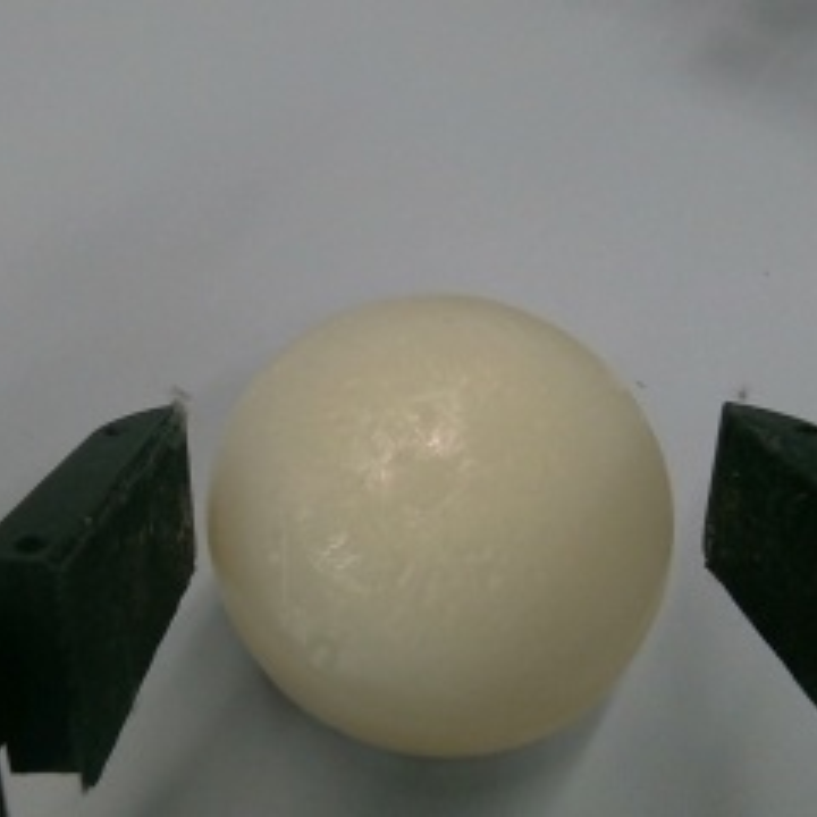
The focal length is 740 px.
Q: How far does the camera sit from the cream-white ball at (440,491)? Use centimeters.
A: 9.6 cm.
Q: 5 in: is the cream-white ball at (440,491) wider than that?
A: No.
